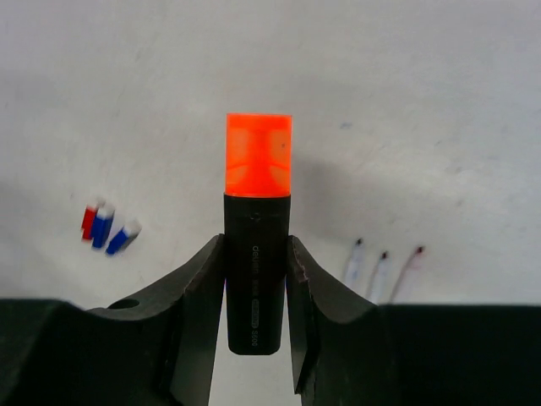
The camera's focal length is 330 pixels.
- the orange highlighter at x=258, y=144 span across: 2.6 cm
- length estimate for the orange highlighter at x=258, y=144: 10.1 cm
